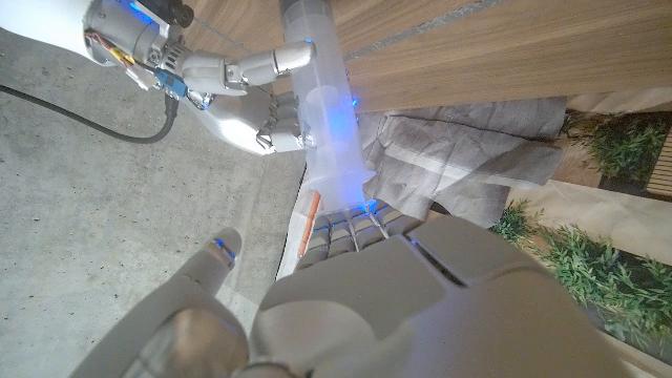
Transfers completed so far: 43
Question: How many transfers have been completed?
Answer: 43 transfers have been completed so far.

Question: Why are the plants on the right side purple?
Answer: The plants on the right are green, not purple.

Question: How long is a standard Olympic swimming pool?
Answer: A standard Olympic swimming pool is 50 metres long.

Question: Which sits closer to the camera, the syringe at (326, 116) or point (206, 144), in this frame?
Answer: the syringe at (326, 116)

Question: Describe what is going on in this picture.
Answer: Two metallic robot hands with small blue lights are at a translucent plastic tube, seen from a camera at the wrist of one of them. Behind them are a wood-grain surface, a grey concrete-like surface and some crumpled grey material. Green plants are visible on the right.

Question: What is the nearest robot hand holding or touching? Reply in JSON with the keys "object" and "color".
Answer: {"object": "plastic tube", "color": "translucent white"}

